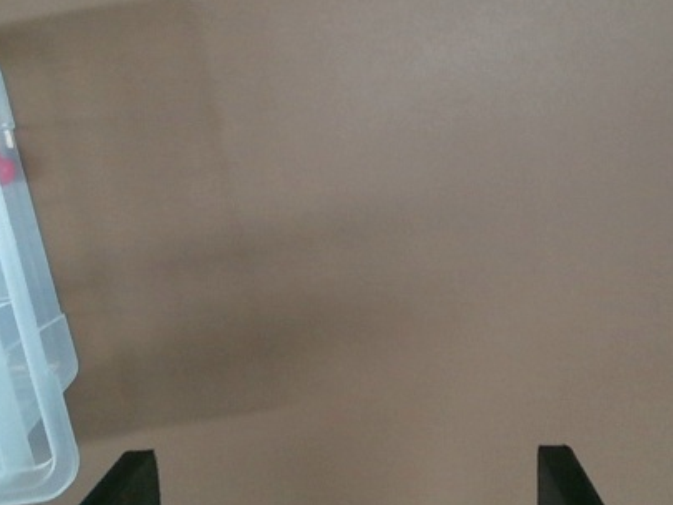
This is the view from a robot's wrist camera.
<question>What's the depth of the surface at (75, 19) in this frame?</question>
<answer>approx. 61.5 centimetres</answer>
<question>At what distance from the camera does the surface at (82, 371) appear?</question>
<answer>approx. 69.1 centimetres</answer>
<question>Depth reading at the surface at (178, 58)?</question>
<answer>approx. 61.5 centimetres</answer>
